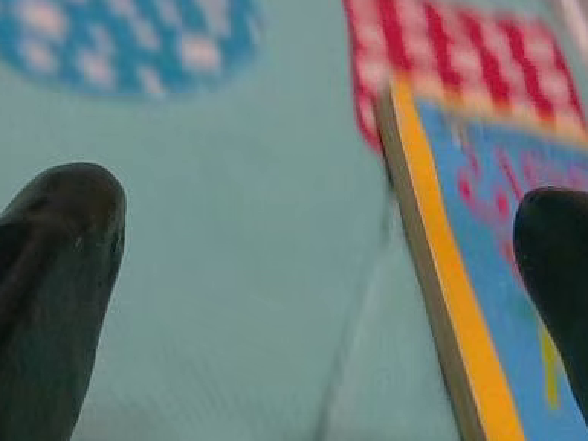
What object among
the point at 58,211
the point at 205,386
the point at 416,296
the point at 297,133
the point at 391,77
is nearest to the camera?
the point at 58,211

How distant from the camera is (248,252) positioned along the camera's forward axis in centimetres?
19.0

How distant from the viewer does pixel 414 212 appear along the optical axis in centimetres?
21.8

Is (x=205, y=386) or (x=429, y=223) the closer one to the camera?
(x=205, y=386)

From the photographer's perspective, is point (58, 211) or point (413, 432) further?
point (413, 432)

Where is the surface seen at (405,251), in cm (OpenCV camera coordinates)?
(3.7, 1.0, 21.1)

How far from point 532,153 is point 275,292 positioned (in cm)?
14.4

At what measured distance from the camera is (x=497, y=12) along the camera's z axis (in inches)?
14.00

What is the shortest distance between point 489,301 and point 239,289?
7.8 centimetres

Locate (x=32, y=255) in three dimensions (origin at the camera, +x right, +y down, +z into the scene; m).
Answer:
(-0.029, 0.004, 0.069)

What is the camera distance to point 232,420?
158mm

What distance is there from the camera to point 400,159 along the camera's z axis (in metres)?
0.235

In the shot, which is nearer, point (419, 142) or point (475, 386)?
point (475, 386)

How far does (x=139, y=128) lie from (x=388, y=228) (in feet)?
0.303

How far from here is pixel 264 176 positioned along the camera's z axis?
0.704 ft

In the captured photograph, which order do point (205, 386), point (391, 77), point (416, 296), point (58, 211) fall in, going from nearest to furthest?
point (58, 211), point (205, 386), point (416, 296), point (391, 77)

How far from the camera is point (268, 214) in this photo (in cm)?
20.4

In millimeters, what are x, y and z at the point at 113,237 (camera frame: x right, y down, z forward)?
(-27, 2, 94)

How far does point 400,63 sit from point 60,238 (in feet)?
0.793

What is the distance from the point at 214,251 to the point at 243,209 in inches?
0.81

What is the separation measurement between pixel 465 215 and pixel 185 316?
0.353 feet

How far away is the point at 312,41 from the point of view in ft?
0.907

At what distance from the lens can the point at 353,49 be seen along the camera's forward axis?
0.283 meters
